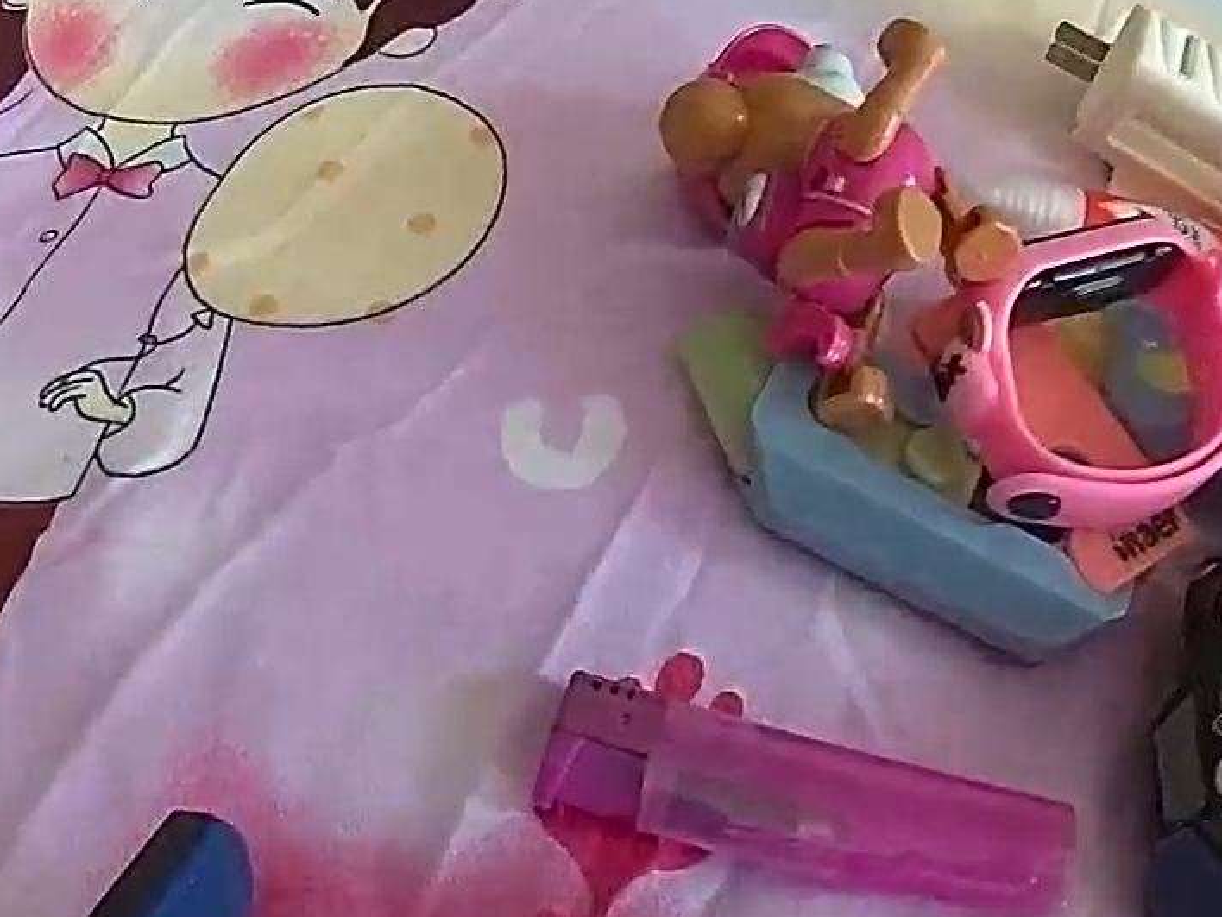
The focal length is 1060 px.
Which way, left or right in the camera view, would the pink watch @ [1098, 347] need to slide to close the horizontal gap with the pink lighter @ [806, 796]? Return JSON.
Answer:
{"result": "left"}
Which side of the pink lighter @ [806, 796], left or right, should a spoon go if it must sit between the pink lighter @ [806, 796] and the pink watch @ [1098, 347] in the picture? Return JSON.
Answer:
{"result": "right"}
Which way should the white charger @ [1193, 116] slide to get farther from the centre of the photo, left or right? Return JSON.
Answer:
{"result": "right"}
